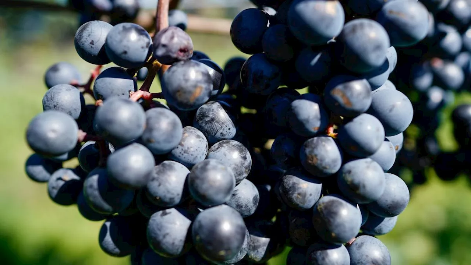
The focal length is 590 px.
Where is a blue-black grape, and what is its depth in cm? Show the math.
Position in the image: (218, 233)
Opposite edges: (211, 260), (226, 205)
Size in the image = sqrt((226 - 211)^2 + (260 - 205)^2) = 57 px
Real size ≈ 1.5 cm
Distance from the camera = focal length * real size / size in the image = 590 * 1.5 / 57 = 15.5 cm
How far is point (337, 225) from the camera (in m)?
0.152
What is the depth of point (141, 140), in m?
0.154
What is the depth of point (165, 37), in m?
0.161
